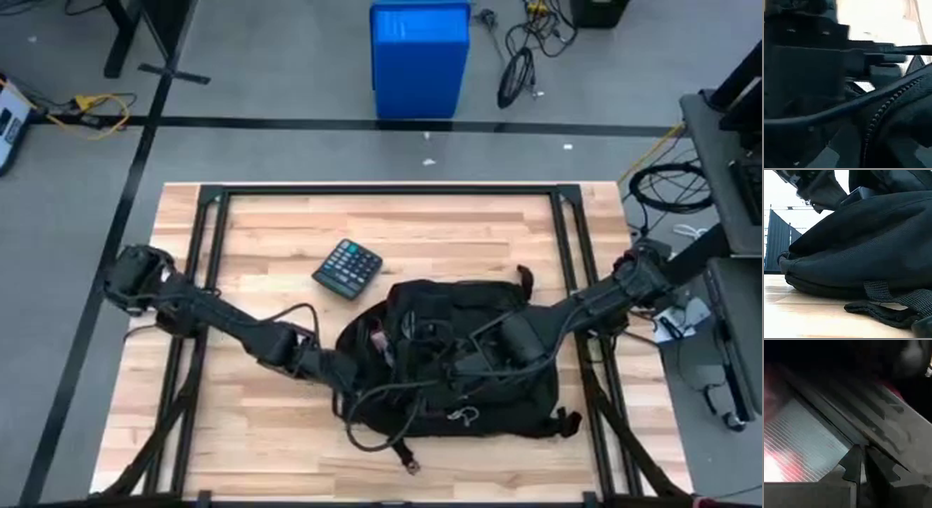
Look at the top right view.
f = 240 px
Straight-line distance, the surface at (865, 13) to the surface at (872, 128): 0.444m.
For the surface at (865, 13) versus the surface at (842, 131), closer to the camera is the surface at (842, 131).
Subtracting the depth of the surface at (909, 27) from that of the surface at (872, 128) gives -0.439m.
